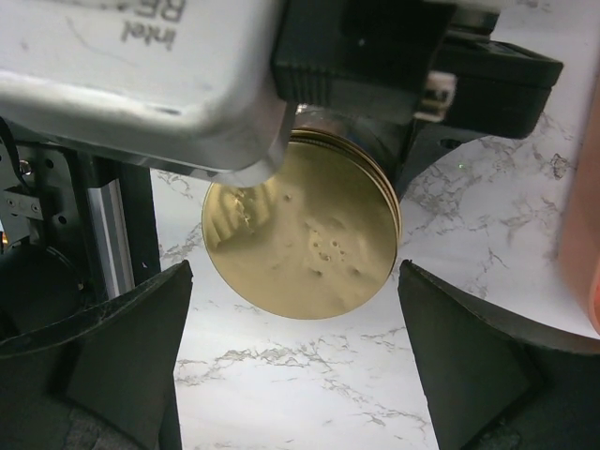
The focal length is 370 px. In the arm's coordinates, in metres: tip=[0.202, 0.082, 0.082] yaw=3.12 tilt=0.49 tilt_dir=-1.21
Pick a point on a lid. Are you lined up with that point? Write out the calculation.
Lid: pixel (300, 230)
Where the gripper would land: (297, 268)
Error right in the picture ≈ 0.002 m
Error up in the picture ≈ 0.018 m
Picture right, in the arm's axes = (cos(yaw), sin(yaw)) = (cos(3.12), sin(3.12)) = (-1.000, 0.022)
Picture up, in the arm's axes = (-sin(yaw), cos(yaw)) = (-0.022, -1.000)
Move = error right × picture right + error up × picture up = 0.002 × (-1.000, 0.022) + 0.018 × (-0.022, -1.000) = (-0.002, -0.018) m
Target = tip + move = (0.202, 0.082) + (-0.002, -0.018) = (0.200, 0.064) m
Length of the move = √((-0.002)² + (-0.018)²) = 0.018 m
Lined up (within 0.02 m)? 0.018 < 0.02, so yes
